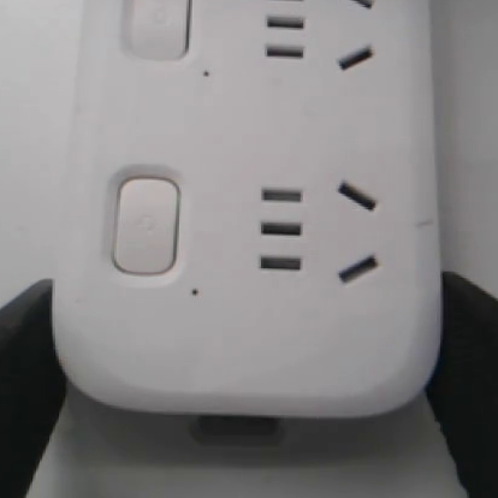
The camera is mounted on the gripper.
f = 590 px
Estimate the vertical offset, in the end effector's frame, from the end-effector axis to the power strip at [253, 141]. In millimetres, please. 41 up
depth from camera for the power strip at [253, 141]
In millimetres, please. 108
